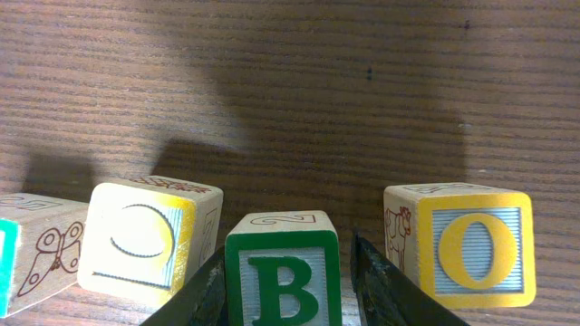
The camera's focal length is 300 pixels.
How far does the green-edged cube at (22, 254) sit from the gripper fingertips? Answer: Distance is 7.6 centimetres.
